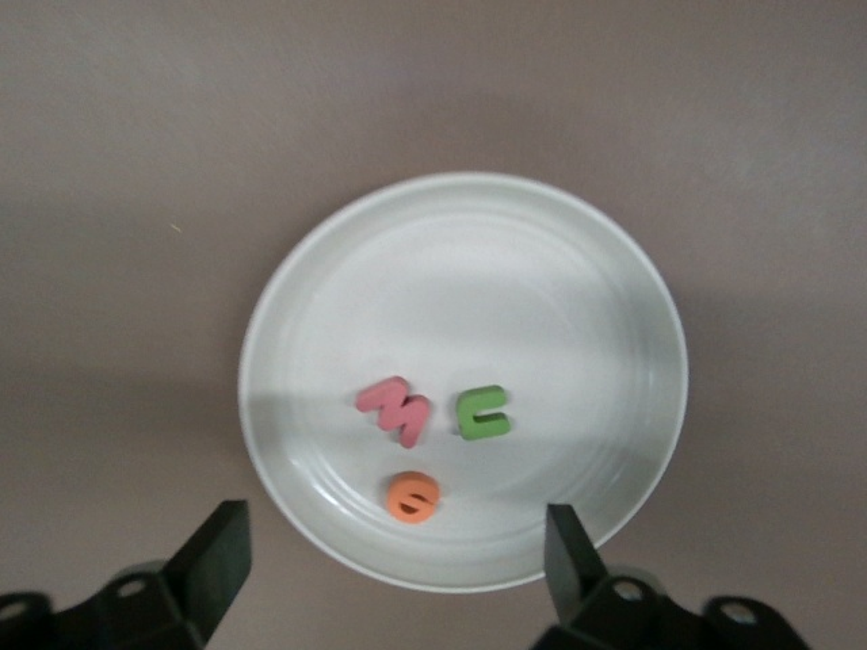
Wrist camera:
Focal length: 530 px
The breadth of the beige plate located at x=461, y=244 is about twenty centimetres.
